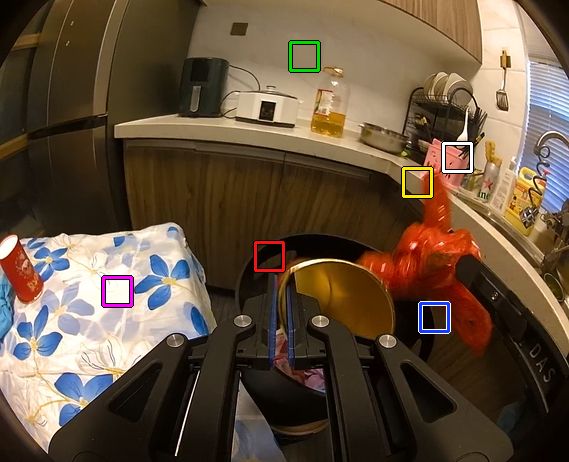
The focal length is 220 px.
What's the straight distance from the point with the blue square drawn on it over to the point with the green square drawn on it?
approximately 49.0 inches
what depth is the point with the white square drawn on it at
approximately 19.4 inches
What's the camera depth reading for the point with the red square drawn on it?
approximately 10.6 inches
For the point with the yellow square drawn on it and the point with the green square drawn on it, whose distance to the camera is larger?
the point with the green square drawn on it
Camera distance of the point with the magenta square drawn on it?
approximately 9.0 inches
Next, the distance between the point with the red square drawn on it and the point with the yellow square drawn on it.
approximately 17.0 inches
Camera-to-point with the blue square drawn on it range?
approximately 7.2 inches
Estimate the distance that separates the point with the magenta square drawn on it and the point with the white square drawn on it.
approximately 34.9 inches
